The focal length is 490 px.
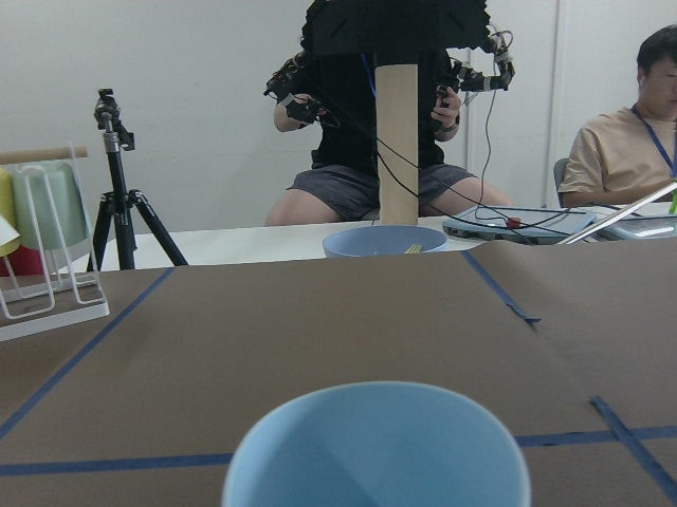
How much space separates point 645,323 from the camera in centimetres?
42.5

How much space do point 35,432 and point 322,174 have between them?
1234 mm

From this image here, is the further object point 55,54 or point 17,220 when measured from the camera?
point 55,54

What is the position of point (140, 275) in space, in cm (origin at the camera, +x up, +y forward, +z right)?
(-2.4, 63.9, -25.8)

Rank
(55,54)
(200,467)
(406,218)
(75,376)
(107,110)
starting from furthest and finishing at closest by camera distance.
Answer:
(55,54), (406,218), (107,110), (75,376), (200,467)

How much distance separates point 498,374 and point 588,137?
59.88 inches

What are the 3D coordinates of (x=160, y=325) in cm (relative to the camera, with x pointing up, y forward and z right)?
(-6.8, 47.9, -17.4)

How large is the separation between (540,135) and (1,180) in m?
2.42

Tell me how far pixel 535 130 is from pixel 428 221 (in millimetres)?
1482

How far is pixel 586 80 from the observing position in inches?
93.31

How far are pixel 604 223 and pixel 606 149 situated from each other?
754 millimetres

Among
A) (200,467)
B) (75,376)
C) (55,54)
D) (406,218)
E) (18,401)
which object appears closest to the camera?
(200,467)

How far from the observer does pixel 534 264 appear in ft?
1.94

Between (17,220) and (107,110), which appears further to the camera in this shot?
(107,110)

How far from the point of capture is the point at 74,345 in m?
0.45

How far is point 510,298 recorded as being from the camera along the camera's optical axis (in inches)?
19.50

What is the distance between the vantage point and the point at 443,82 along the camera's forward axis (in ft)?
4.44

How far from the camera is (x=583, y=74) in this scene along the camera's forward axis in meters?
2.36

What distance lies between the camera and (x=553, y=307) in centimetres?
46.7

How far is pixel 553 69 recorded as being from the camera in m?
2.35

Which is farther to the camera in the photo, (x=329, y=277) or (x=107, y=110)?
(x=107, y=110)

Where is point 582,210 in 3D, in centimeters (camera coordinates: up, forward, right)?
(10.5, 112.4, 55.6)

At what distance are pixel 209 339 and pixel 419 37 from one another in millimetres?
941
